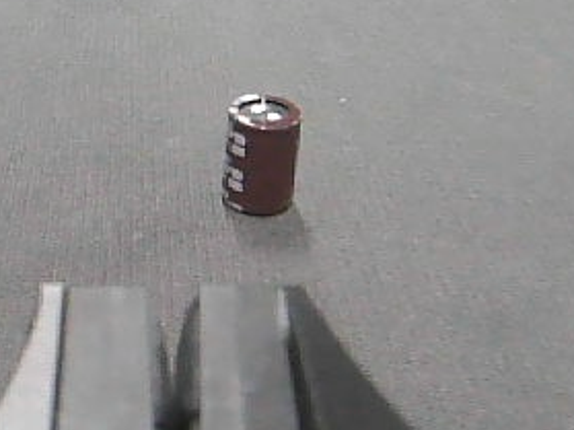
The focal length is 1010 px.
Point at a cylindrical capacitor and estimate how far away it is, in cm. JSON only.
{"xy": [262, 118], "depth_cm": 40.6}
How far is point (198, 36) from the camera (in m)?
0.591
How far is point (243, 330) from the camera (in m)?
0.103
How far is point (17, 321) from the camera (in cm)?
35.2
